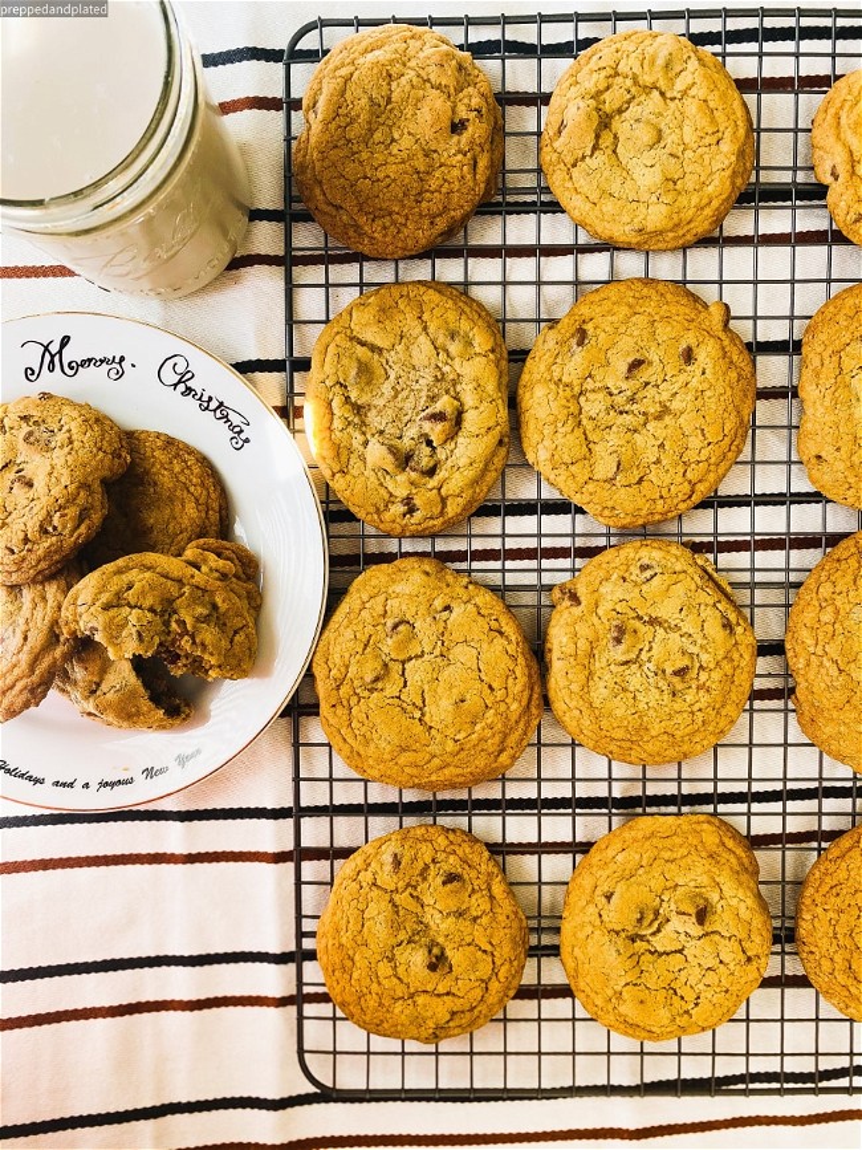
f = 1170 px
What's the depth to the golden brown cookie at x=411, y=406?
42.5 centimeters.
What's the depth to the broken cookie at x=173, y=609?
39.4 centimeters.
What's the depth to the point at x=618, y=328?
42.5 centimeters.
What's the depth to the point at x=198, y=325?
45.3 centimeters.
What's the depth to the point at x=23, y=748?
43.7 centimeters.
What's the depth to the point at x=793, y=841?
45.7 centimeters.
